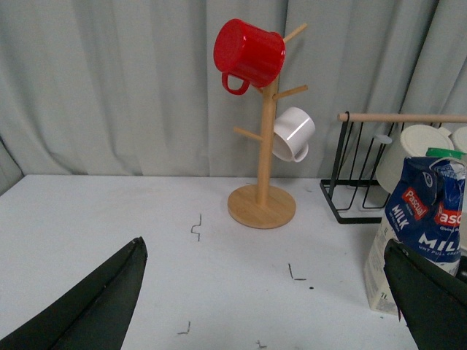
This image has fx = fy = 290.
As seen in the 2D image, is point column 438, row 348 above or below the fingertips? below
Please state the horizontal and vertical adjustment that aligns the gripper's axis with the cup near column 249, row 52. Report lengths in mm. right: 10 millimetres, then up: 28 millimetres
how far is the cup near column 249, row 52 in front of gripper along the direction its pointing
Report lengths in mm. approx. 294 millimetres
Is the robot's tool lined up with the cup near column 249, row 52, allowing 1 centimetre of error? no
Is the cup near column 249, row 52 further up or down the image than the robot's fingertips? up
